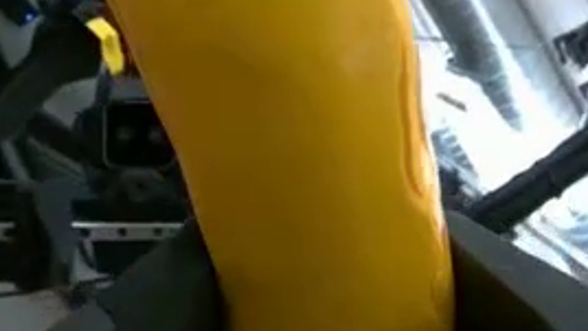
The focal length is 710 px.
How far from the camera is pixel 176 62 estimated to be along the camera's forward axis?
0.074m

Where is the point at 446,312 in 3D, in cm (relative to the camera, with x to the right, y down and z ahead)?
(1.9, 1.8, 8.9)

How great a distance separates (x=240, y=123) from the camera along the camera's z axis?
7.6 cm

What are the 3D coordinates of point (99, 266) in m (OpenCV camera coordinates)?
(-0.113, 0.058, 0.408)

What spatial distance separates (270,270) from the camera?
0.267 ft

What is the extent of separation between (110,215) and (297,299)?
0.337 metres

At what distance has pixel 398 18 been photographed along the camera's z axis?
0.255 feet

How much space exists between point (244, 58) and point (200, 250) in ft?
0.097

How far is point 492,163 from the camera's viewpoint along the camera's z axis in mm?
5350

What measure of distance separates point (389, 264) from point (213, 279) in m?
0.021

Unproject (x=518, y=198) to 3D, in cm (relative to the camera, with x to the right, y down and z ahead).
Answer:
(23.1, 3.3, 74.9)

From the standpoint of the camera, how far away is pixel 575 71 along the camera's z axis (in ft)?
12.911

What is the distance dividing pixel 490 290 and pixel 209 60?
0.042 metres

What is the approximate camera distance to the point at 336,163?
7.7cm

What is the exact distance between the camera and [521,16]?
15.410 ft

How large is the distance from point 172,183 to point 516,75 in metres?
4.676

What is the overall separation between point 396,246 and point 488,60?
5060 mm

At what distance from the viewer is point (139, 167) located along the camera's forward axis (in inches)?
16.64
